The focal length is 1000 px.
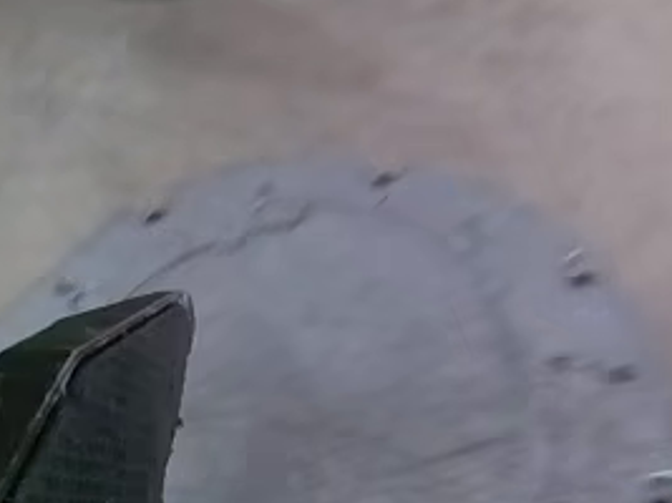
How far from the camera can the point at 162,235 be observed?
15.8 cm

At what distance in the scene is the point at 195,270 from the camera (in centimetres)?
15.3

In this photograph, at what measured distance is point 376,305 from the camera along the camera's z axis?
14.6 centimetres

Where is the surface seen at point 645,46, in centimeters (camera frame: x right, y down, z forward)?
(7.0, -4.6, 21.7)

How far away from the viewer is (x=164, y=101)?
0.706 ft

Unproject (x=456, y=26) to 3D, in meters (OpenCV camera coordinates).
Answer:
(0.028, -0.052, 0.226)

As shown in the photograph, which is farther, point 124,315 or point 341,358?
point 341,358

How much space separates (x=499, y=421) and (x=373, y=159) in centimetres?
8.1

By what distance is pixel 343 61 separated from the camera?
8.68 inches

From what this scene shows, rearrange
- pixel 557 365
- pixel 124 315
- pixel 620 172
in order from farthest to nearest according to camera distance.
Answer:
pixel 620 172 → pixel 557 365 → pixel 124 315

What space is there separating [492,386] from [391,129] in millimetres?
83

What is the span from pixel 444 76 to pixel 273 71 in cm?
3.8

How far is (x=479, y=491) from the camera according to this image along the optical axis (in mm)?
128

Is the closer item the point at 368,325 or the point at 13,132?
the point at 368,325

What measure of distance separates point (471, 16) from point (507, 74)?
0.021 metres

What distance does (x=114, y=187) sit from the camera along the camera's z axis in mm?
201

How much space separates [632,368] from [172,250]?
0.072 metres

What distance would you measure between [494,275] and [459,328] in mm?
11

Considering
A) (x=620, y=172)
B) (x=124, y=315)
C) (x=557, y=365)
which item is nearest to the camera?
(x=124, y=315)

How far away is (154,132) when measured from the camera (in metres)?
0.210

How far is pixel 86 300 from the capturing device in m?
0.147

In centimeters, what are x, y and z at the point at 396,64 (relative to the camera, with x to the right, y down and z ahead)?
(1.4, -4.2, 21.9)

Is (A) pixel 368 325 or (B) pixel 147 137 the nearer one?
(A) pixel 368 325
